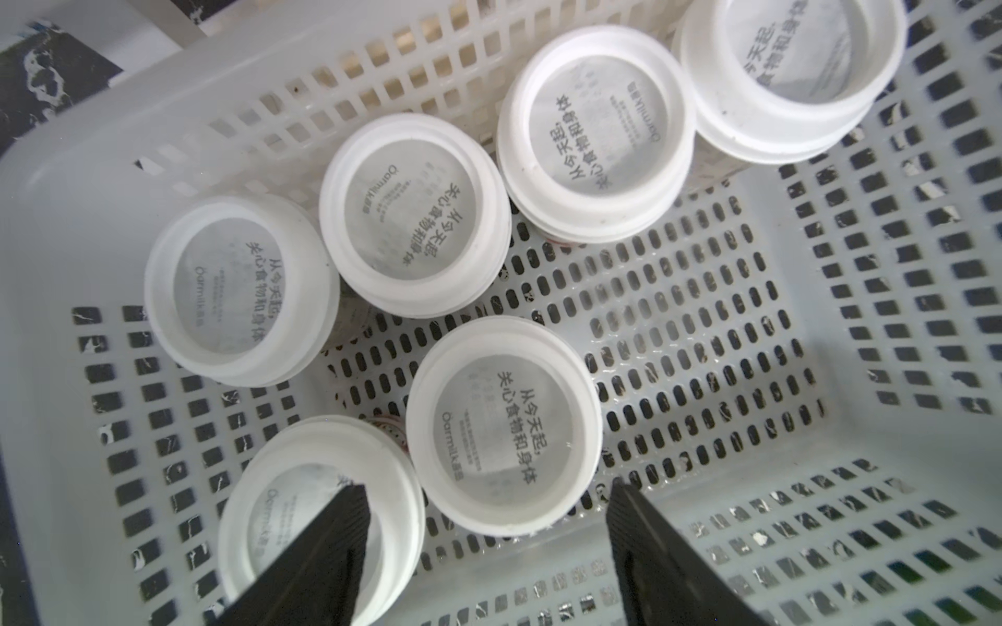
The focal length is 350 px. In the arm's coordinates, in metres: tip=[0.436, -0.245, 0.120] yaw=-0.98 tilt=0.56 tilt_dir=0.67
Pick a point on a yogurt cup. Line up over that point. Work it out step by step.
Yogurt cup: at (502, 407)
Where the gripper would land: (494, 469)
Gap right in the picture ≈ 0.003 m
Gap up in the picture ≈ 0.020 m
Picture right, in the arm's axes = (cos(yaw), sin(yaw)) = (cos(-0.98), sin(-0.98)) = (0.557, -0.830)
Picture up, in the arm's axes = (-sin(yaw), cos(yaw)) = (0.830, 0.557)
Move = gap right × picture right + gap up × picture up = 0.003 × (0.557, -0.830) + 0.020 × (0.830, 0.557) = (0.018, 0.009) m
Target = tip + move = (0.436, -0.245) + (0.018, 0.009) = (0.454, -0.236) m
Distance to move = √(0.018² + 0.009²) = 0.02012 m
Lined up already (within 0.02 m)? 0.02012 ≥ 0.02, so no
